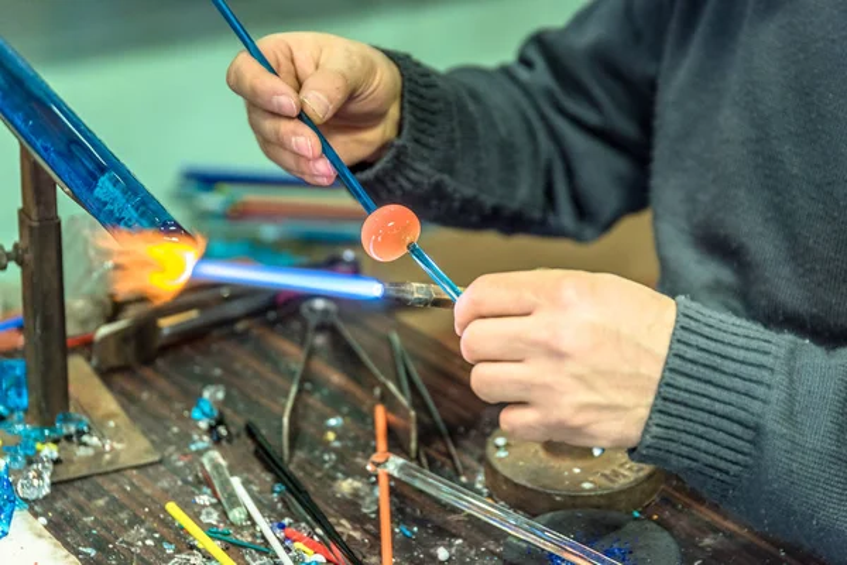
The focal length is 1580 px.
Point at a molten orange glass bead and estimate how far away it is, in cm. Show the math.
Pixel: (390, 232)
Endpoints: (366, 250), (414, 212)
Span in pixels = √((414 − 366)² + (250 − 212)²) = 61 px
True span ≈ 3.0 cm
Distance = focal length × true span ÷ span in pixels = 1580 × 3.0 ÷ 61 = 77.7 cm
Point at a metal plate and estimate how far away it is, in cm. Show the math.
Pixel: (566, 478)
Endpoints: (486, 468), (659, 488)
Span in pixels = √((659 − 486)² + (488 − 468)²) = 174 px
True span ≈ 9.1 cm
Distance = focal length × true span ÷ span in pixels = 1580 × 9.1 ÷ 174 = 82.6 cm
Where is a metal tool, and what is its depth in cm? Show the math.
Pixel: (172, 325)
Endpoints: (92, 355), (277, 293)
Span in pixels = √((277 − 92)² + (355 − 293)²) = 195 px
True span ≈ 11.8 cm
Distance = focal length × true span ÷ span in pixels = 1580 × 11.8 ÷ 195 = 95.6 cm
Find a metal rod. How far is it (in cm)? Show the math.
Pixel: (41, 294)
Endpoints: (21, 144), (50, 424)
Span in pixels = √((50 − 21)² + (424 − 144)²) = 281 px
True span ≈ 14.7 cm
Distance = focal length × true span ÷ span in pixels = 1580 × 14.7 ÷ 281 = 82.7 cm
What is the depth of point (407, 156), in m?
0.899
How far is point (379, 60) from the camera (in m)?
0.867
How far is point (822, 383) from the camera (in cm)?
75.9
